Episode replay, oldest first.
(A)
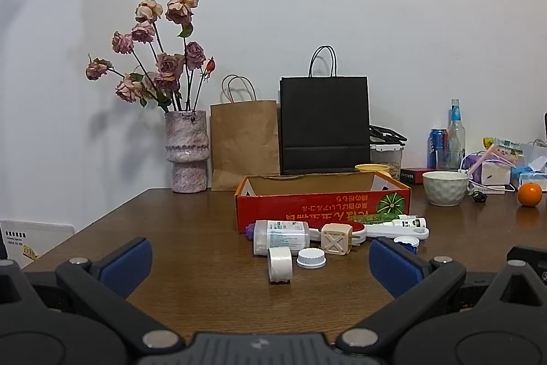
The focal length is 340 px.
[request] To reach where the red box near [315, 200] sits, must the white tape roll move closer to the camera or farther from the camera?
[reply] farther
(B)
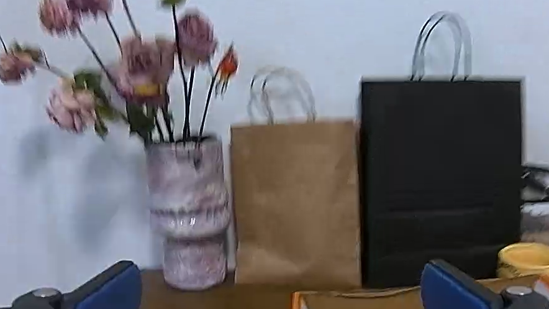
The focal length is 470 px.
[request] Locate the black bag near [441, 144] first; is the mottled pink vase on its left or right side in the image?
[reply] left
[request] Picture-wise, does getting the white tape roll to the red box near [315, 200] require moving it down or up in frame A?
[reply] up
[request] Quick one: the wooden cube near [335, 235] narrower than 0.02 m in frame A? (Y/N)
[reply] N
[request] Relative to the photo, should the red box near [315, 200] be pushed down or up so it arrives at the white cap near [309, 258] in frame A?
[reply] down
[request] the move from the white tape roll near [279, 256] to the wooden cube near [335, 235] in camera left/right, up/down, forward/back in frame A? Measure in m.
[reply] right: 0.089 / up: 0.003 / forward: 0.088
